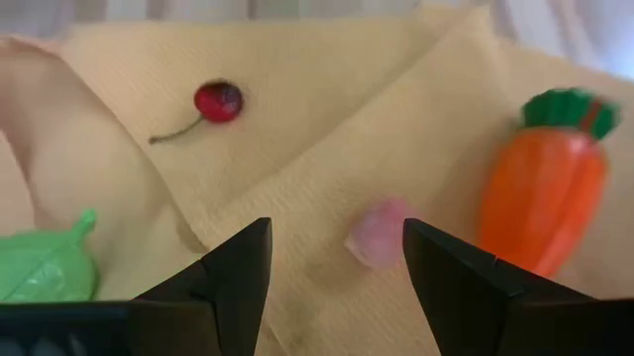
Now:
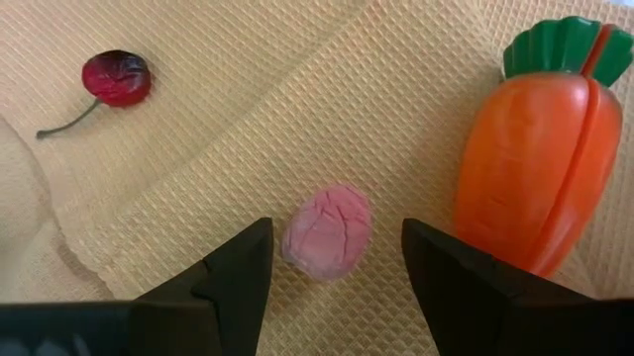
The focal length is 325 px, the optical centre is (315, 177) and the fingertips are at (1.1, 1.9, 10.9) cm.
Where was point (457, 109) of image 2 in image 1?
[483, 145]
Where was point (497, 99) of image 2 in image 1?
[517, 143]
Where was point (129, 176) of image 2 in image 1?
[229, 178]
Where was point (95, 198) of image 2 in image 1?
[205, 192]
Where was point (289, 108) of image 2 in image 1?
[357, 136]
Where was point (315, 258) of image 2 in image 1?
[373, 251]
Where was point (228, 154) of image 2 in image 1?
[310, 166]
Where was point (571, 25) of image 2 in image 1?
[573, 96]
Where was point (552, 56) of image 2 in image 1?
[559, 117]
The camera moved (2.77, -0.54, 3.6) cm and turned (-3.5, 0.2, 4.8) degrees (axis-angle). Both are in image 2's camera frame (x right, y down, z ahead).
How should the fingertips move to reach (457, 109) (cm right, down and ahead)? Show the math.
In image 1: (483, 145)
Lens distortion: small, but the parallax is too slight for a reliable depth
Estimated depth ≈ 12.0 cm
Right of the camera = (x − centre x) × depth ÷ focal length = (457 − 315) × 12.0 ÷ 325 = 5.2 cm
Down from the camera = (y − centre y) × depth ÷ focal length = (109 − 177) × 12.0 ÷ 325 = -2.5 cm
From the fingertips = (right, down, depth) − fingertips = (5.2, -2.5, 12.0) − (1.1, 1.9, 10.9) = (4.1, -4.4, 1.1) cm
Between the fingers? no
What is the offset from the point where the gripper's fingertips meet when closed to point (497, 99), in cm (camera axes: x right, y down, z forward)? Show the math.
In image 1: (517, 143)
Lens distortion: small, but the parallax is too slight for a reliable depth
Estimated depth ≈ 10.0 cm
Right of the camera = (x − centre x) × depth ÷ focal length = (497 − 315) × 10.0 ÷ 325 = 5.6 cm
Down from the camera = (y − centre y) × depth ÷ focal length = (99 − 177) × 10.0 ÷ 325 = -2.4 cm
From the fingertips = (right, down, depth) − fingertips = (5.6, -2.4, 10.0) − (1.1, 1.9, 10.9) = (4.5, -4.3, -0.9) cm
Between the fingers? no
